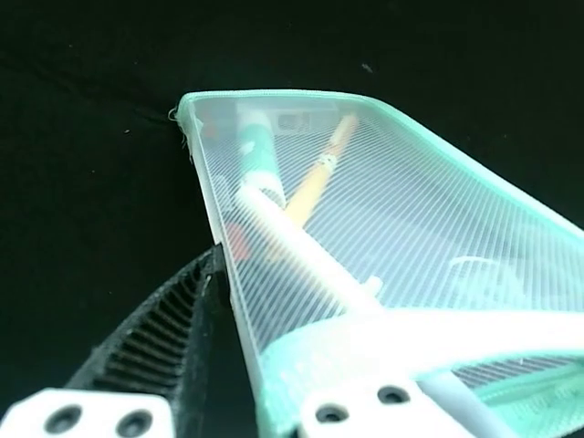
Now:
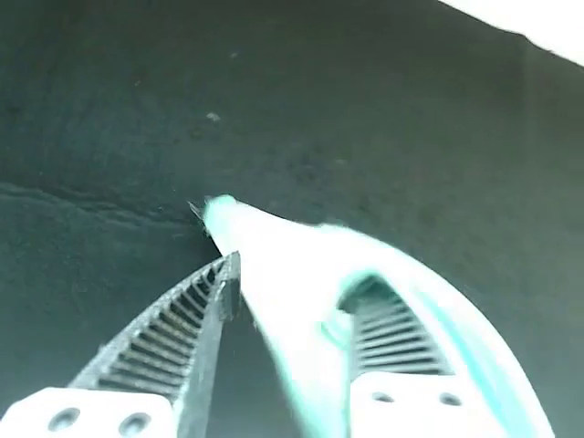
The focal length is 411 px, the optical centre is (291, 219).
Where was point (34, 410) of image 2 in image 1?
on the gripper
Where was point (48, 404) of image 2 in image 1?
on the gripper
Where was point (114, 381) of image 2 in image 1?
on the gripper
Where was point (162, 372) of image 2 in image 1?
on the gripper
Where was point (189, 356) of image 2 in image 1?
on the gripper
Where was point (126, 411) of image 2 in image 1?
on the gripper
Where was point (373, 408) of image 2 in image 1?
on the gripper
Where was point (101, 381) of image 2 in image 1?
on the gripper
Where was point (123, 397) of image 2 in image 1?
on the gripper
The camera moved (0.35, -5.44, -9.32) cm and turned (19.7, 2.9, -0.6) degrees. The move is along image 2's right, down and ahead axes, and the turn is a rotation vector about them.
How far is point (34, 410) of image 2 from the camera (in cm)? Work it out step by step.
In image 1: it moves with the camera, so can't triangulate
Depth by eye ≈ 7.1 cm
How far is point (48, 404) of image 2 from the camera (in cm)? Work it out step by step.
In image 1: it moves with the camera, so can't triangulate
Depth by eye ≈ 7.2 cm
